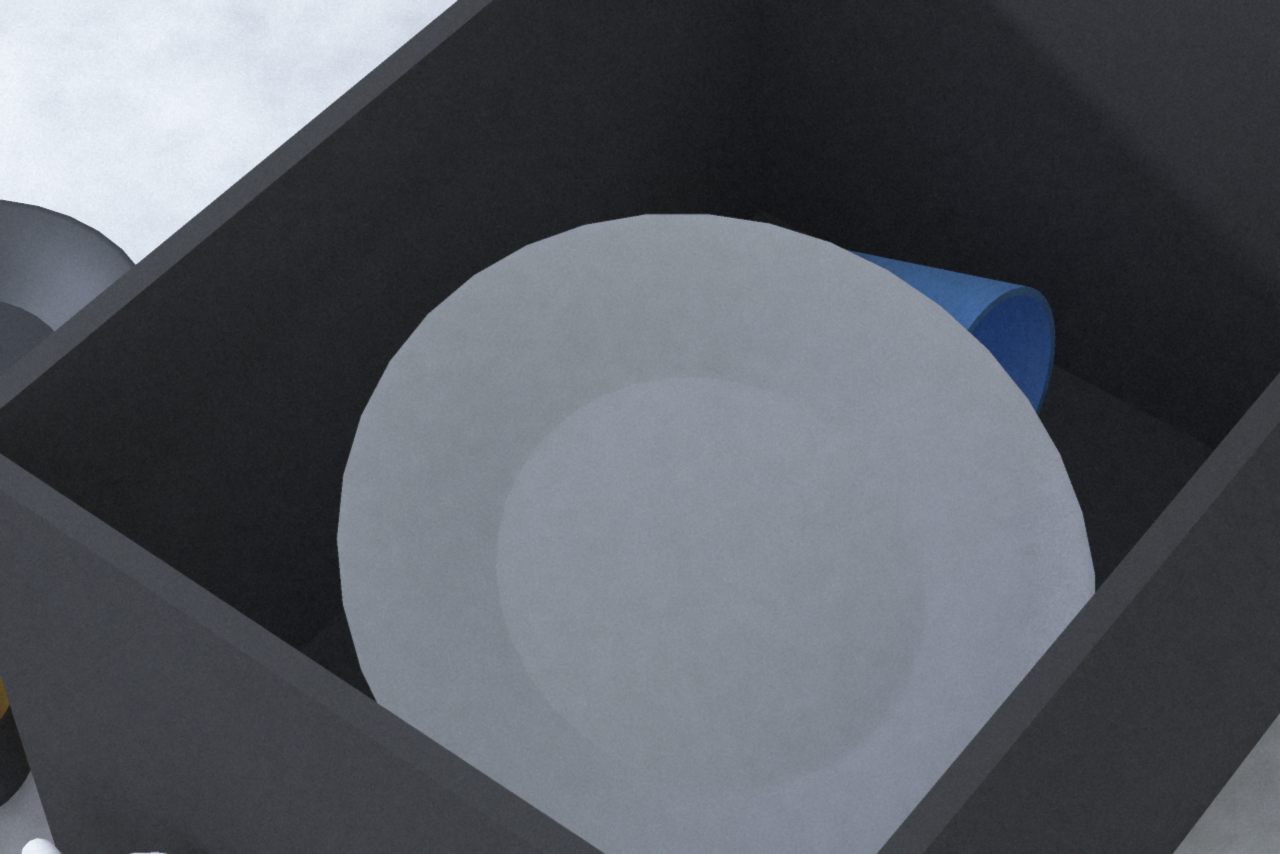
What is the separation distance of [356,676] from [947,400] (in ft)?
0.766

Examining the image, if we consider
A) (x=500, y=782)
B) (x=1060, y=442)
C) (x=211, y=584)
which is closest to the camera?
(x=500, y=782)

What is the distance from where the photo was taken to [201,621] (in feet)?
2.483

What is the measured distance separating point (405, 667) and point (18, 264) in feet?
1.139

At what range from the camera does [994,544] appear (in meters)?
0.934

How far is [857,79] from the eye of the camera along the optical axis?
3.507 feet

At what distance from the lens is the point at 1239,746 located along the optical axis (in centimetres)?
96.7

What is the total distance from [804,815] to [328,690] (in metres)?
0.201

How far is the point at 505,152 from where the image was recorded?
0.970 meters

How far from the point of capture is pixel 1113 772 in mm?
833

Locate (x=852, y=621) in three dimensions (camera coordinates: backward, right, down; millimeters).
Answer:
(-920, 69, 63)

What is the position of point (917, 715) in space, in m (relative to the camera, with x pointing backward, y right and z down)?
(-0.908, 0.089, 0.092)

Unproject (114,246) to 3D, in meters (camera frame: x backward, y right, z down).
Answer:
(-1.121, -0.207, -0.071)

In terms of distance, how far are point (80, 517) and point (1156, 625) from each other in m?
0.299

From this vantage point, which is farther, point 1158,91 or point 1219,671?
point 1158,91

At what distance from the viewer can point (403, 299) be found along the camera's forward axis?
961mm

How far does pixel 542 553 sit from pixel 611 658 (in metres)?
0.041

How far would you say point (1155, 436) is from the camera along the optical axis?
107.7 centimetres

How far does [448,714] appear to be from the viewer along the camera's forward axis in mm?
865

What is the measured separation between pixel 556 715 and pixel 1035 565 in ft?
0.551

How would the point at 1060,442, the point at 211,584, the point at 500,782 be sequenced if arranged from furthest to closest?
the point at 1060,442 > the point at 211,584 > the point at 500,782

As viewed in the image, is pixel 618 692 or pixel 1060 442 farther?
pixel 1060 442
